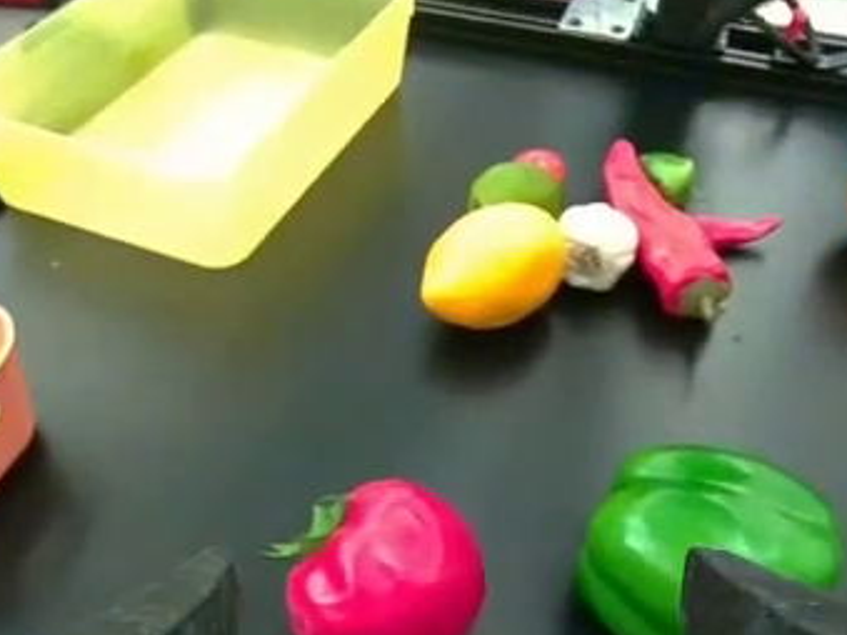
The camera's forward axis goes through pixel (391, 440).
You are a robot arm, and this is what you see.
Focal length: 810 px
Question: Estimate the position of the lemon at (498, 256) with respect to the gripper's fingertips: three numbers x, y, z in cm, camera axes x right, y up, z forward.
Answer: (4.0, 10.5, 26.8)

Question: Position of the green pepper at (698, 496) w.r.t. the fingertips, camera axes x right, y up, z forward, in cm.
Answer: (9.2, 0.0, 16.0)

